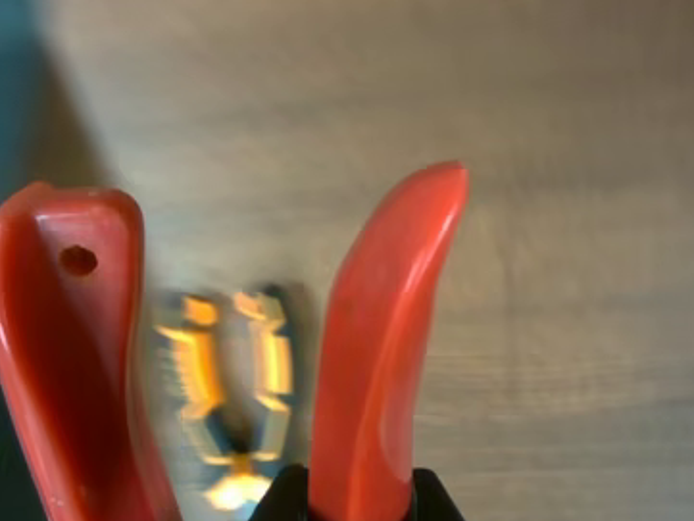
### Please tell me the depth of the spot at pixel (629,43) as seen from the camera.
~0.291 metres

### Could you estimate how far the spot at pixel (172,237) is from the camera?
~0.319 metres

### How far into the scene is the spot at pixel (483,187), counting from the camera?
~0.298 metres

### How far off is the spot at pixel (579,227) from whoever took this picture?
~0.292 metres

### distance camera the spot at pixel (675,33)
~0.288 metres

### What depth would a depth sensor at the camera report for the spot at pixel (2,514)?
~0.325 metres

